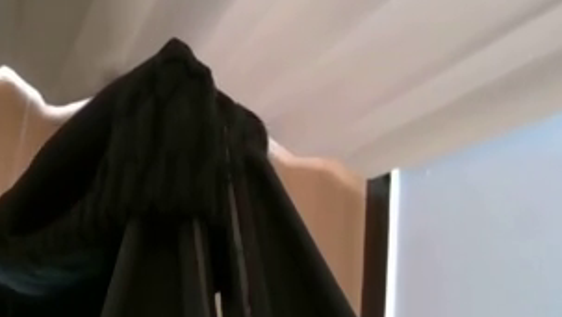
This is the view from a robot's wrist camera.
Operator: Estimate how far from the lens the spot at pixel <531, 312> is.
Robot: 1088 millimetres
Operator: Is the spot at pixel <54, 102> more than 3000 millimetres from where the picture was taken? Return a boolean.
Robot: false
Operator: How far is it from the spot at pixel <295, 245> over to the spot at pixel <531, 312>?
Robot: 1094 millimetres
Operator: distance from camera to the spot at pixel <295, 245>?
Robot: 100 millimetres
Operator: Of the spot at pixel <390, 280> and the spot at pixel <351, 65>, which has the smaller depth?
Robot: the spot at pixel <351, 65>
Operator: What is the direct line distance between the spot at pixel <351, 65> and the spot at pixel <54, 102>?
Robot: 581 millimetres
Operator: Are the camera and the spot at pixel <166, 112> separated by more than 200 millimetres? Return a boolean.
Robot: false
